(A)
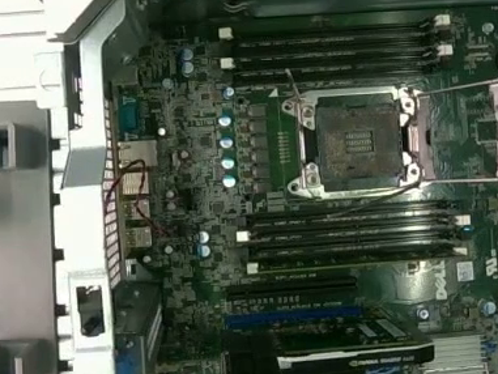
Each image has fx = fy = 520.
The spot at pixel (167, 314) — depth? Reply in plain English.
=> The camera sees the spot at pixel (167, 314) at a depth of 356 mm.
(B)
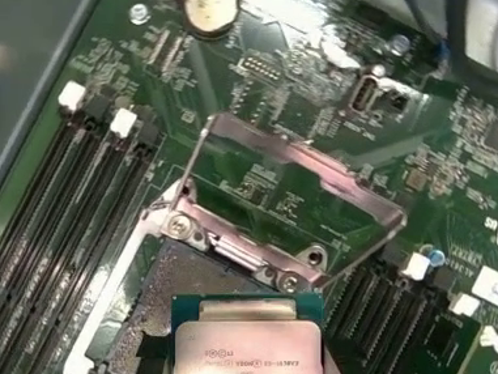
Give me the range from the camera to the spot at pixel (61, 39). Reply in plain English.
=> From the viewpoint of this photo, the spot at pixel (61, 39) is 186 mm away.
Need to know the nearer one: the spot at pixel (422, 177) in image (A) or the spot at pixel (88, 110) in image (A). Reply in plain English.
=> Depth-wise, of the spot at pixel (422, 177) in image (A) and the spot at pixel (88, 110) in image (A), the nearer is the spot at pixel (88, 110) in image (A).
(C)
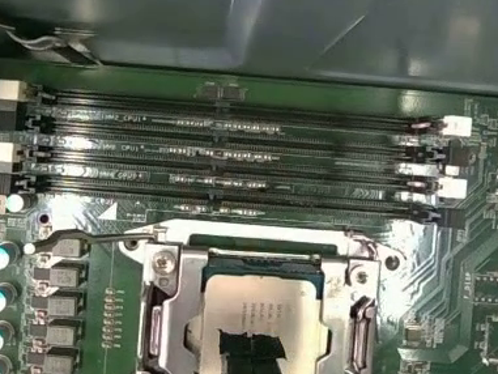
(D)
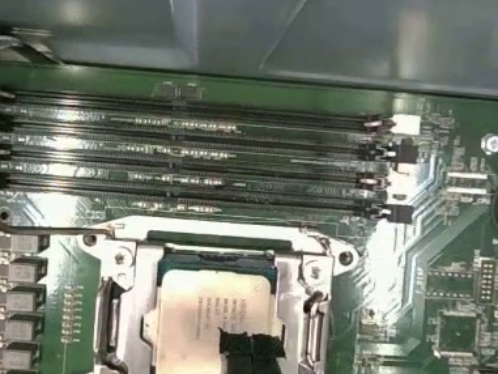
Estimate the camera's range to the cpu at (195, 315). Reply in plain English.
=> The camera is separated from the cpu at (195, 315) by 186 mm.
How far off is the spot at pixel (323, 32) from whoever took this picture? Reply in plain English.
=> Seen from the camera, the spot at pixel (323, 32) lies at a depth of 129 mm.
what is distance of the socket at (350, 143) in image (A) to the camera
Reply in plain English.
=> The z-distance from the camera to the socket at (350, 143) in image (A) is 361 mm.
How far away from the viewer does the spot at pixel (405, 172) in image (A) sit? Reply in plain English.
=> The spot at pixel (405, 172) in image (A) sits 362 mm from the camera.
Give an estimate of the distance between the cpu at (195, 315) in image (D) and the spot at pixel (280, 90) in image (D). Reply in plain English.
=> The actual distance between the cpu at (195, 315) in image (D) and the spot at pixel (280, 90) in image (D) is close to 87 mm.
